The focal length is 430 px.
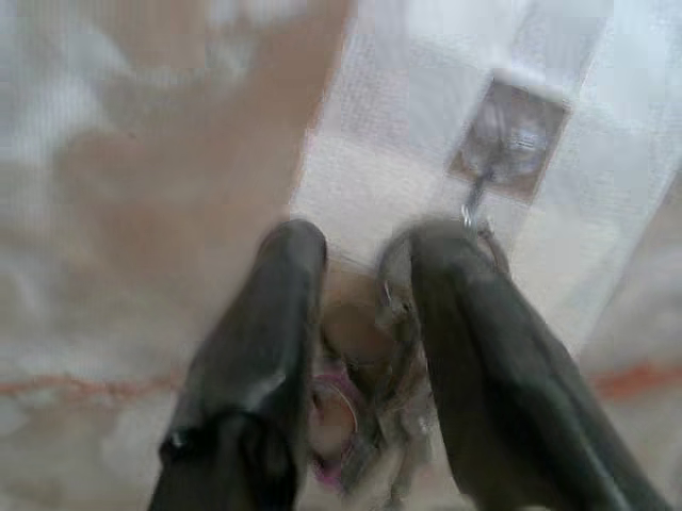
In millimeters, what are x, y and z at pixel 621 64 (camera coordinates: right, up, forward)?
(66, 42, 98)

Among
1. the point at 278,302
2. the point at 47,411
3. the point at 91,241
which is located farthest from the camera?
the point at 47,411

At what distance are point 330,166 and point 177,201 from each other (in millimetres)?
41

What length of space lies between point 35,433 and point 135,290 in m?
0.08

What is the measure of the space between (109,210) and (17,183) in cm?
2.3

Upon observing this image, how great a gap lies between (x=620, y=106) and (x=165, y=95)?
0.357 ft

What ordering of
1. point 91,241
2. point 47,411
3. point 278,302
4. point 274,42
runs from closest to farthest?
point 278,302 < point 274,42 < point 91,241 < point 47,411

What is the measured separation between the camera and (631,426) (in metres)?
0.15

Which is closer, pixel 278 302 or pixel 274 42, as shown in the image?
pixel 278 302

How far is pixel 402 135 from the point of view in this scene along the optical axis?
0.343 feet

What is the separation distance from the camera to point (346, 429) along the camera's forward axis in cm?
14.5

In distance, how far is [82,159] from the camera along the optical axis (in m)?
0.11

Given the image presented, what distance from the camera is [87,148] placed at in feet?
0.35

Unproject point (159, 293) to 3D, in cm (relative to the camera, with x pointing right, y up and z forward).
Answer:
(-5.2, -1.4, 12.5)

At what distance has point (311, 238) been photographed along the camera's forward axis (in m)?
0.11

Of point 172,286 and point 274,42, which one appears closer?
point 274,42

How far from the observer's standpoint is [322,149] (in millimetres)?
106

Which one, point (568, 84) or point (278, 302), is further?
point (568, 84)

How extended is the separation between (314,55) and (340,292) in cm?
6.3

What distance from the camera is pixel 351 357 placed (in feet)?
0.44

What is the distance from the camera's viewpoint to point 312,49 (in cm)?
9.6

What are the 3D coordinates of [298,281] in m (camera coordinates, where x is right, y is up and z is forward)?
(-0.008, -0.007, 0.086)

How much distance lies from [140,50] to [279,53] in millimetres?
31
